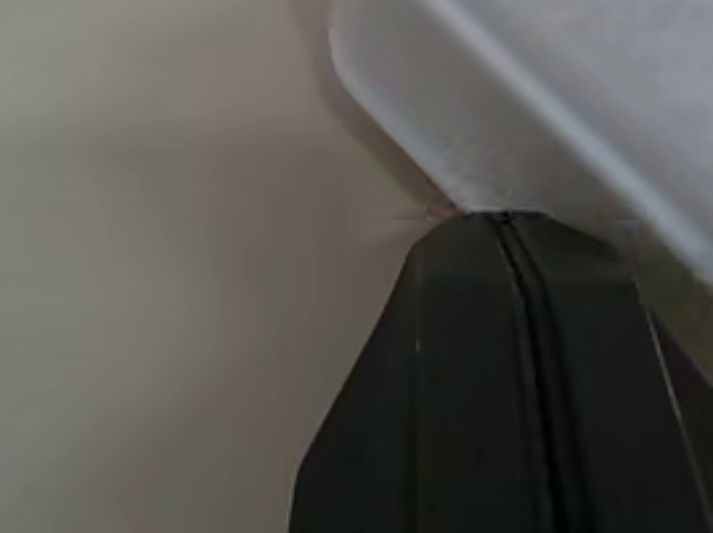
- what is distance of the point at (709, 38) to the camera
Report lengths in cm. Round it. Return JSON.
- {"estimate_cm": 9}
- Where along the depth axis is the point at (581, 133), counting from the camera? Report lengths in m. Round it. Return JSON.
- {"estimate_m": 0.09}
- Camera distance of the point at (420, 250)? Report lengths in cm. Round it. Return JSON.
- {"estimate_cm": 8}
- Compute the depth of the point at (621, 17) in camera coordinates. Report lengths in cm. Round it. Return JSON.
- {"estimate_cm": 9}
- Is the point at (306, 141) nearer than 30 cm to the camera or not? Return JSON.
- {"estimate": true}
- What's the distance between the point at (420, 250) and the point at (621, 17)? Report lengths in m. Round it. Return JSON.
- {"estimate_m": 0.03}
